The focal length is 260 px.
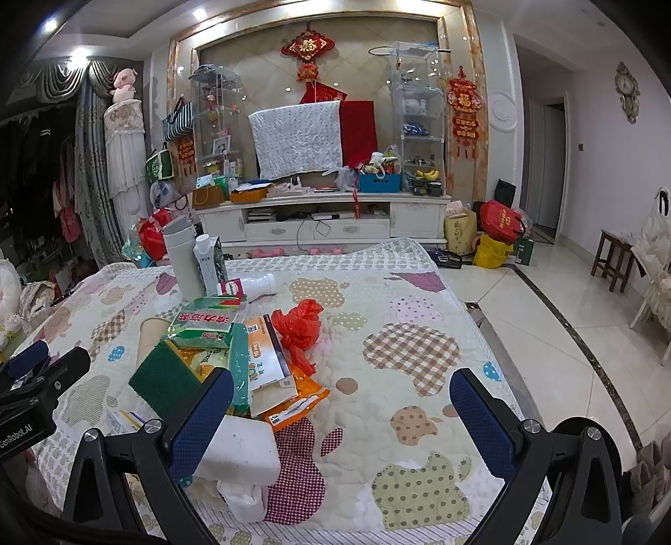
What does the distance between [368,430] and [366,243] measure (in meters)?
1.704

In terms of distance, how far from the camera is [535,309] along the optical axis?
1228 mm

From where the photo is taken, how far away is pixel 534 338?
3.342 feet

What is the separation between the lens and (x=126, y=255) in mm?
1836

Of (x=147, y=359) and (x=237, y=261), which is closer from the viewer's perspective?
(x=147, y=359)

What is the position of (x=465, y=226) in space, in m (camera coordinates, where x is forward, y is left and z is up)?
(1.687, -0.940, 0.526)

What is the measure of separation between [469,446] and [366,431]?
0.360 ft

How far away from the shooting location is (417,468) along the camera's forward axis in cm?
19.5

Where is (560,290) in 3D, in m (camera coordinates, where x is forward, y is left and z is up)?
(1.404, -1.672, 0.060)

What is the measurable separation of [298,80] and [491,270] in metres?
2.191

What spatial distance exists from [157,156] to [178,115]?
0.430 m

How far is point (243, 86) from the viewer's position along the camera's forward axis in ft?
5.286

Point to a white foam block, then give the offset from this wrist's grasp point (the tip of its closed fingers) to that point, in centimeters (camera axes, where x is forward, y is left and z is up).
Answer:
(241, 447), offset (3.9, 7.6, -7.9)

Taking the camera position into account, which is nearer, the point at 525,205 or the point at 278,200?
the point at 278,200

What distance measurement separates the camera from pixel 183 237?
41.8 centimetres

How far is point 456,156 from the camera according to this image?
66.75 inches

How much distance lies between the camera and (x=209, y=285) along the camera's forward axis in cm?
46.0

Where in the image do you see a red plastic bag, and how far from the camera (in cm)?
[299, 325], 32.3 cm
